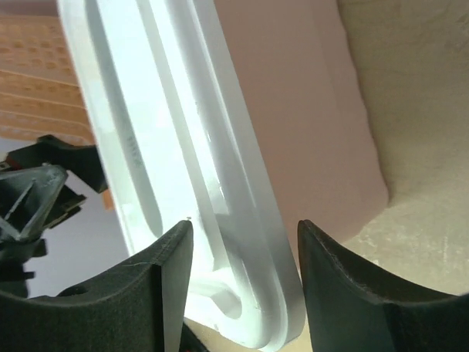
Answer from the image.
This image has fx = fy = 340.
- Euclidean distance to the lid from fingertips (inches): 2
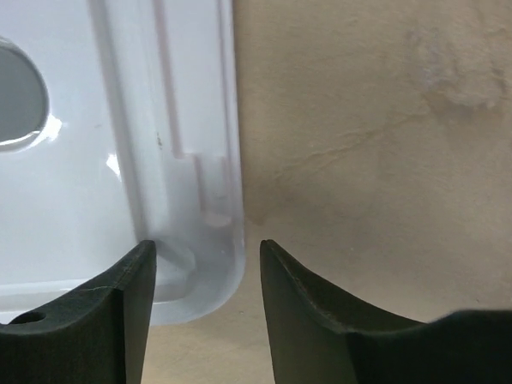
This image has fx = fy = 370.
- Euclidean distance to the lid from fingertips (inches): 3
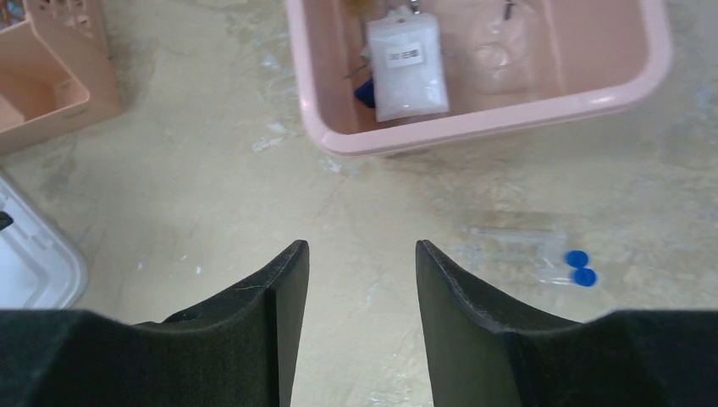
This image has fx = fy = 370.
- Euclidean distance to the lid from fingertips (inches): 18
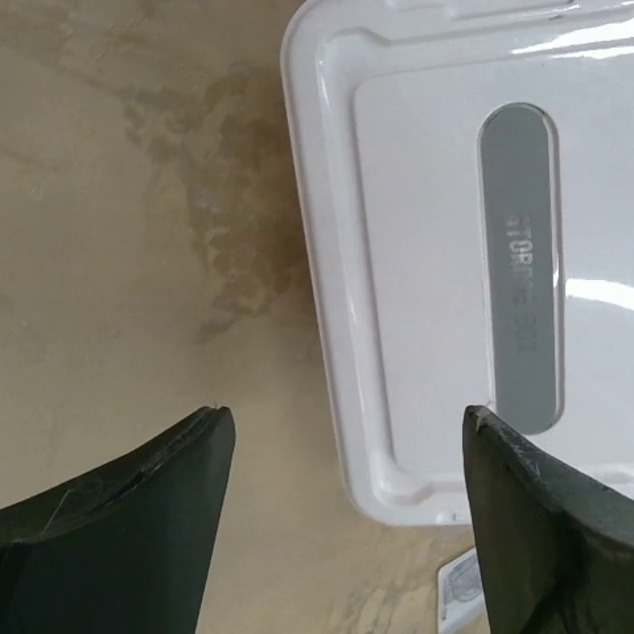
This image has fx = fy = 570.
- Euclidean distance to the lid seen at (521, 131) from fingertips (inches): 7
